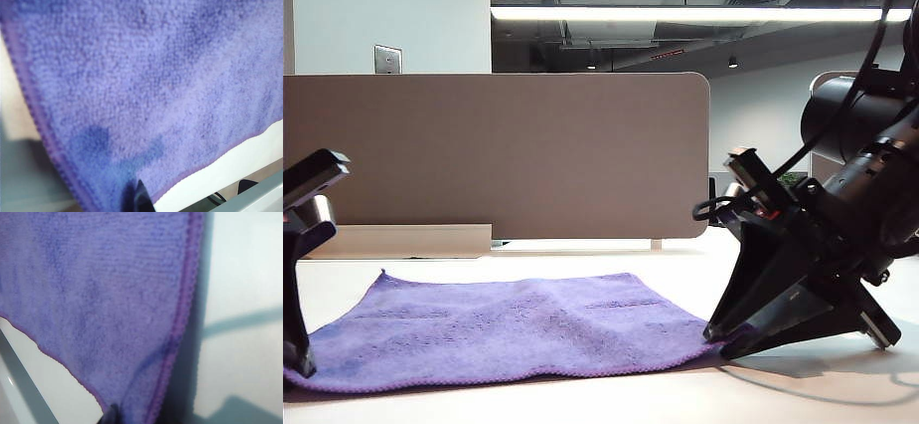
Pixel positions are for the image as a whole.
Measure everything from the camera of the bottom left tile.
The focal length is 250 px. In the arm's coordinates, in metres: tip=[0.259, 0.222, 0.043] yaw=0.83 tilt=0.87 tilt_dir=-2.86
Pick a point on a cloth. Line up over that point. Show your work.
Cloth: pixel (91, 277)
Spot straight below the gripper: (146, 399)
Gap right in the image ~ -0.038 m
Gap up in the image ~ 0.048 m
Image right, in the arm's axes = (cos(yaw), sin(yaw)) = (cos(0.83), sin(0.83)) = (0.675, 0.738)
Image up, in the arm's axes = (-sin(yaw), cos(yaw)) = (-0.738, 0.675)
Move = gap right * image right + gap up * image up = -0.038 * (0.675, 0.738) + 0.048 * (-0.738, 0.675) = (-0.061, 0.004) m
Goal = tip + move = (0.259, 0.222) + (-0.061, 0.004) = (0.198, 0.226) m
Length of the move = sqrt((-0.061)**2 + 0.004**2) = 0.061 m
Lined up already (within 0.02 m)? 0.061 >= 0.02, so no
